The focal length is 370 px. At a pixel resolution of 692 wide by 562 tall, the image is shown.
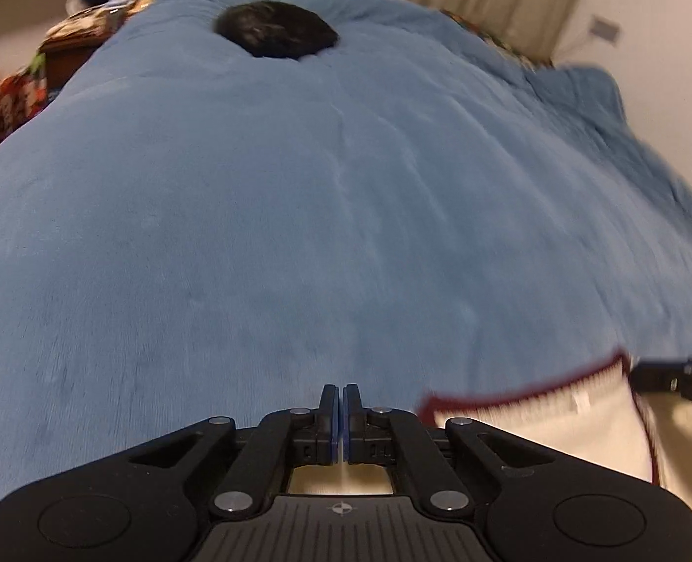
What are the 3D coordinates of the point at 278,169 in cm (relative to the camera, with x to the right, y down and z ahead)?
(-5.0, -8.4, 26.2)

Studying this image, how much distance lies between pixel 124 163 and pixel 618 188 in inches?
19.66

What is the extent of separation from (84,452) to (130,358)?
0.153 feet

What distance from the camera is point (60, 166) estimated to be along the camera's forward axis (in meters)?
0.207

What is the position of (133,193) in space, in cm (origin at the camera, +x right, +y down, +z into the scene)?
(-13.7, -5.9, 20.5)

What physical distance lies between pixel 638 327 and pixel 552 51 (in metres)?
1.666

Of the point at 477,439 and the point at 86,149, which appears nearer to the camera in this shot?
the point at 477,439

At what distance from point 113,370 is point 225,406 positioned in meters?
0.052

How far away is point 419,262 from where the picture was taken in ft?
0.724

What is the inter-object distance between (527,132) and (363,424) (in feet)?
1.343

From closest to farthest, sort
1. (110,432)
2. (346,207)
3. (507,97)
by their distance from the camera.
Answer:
(110,432) < (346,207) < (507,97)

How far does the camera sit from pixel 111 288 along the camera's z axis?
155 mm

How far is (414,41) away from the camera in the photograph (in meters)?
0.704

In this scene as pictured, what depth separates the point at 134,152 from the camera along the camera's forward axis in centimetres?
23.6

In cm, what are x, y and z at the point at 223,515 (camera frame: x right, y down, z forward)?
(-2.2, 4.1, 5.3)

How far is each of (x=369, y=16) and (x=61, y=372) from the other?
112.4 cm

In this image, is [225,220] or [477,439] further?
[225,220]

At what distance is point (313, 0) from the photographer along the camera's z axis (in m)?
0.867

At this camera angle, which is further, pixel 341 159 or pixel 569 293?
pixel 341 159

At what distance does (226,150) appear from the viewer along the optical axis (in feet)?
0.871

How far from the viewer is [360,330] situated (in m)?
0.178

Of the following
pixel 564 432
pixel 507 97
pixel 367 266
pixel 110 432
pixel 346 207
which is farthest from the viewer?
pixel 507 97

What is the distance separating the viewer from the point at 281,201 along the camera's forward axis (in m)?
0.236
